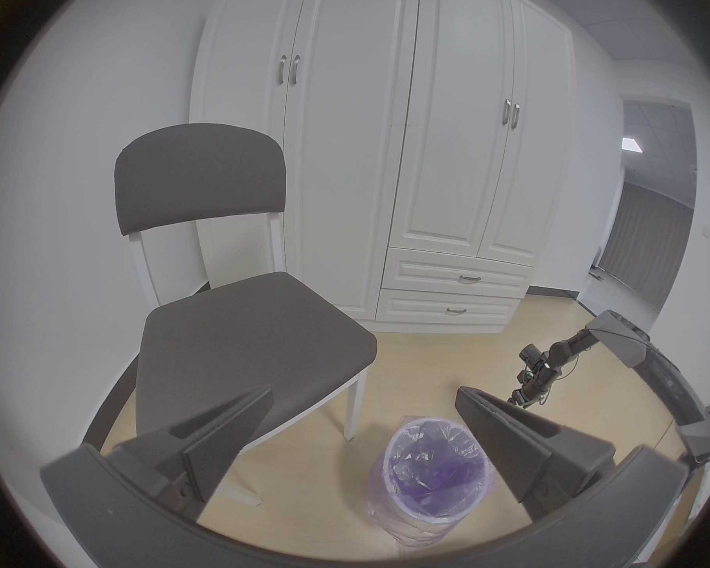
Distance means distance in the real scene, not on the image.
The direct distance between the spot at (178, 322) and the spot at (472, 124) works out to 101.5 centimetres.
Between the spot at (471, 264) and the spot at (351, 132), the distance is 70.1 centimetres.
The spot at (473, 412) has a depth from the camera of 6.9 centimetres.
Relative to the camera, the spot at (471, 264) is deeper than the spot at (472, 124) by 26.2 centimetres.
